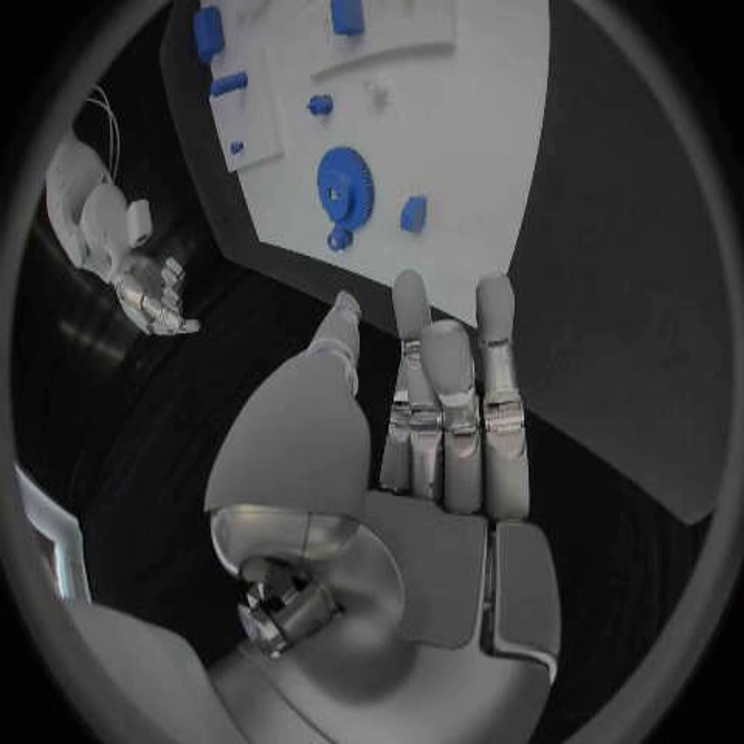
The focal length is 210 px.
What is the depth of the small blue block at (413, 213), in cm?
12.8
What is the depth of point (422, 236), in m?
0.156
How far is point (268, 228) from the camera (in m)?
0.279
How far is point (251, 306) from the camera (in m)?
1.076
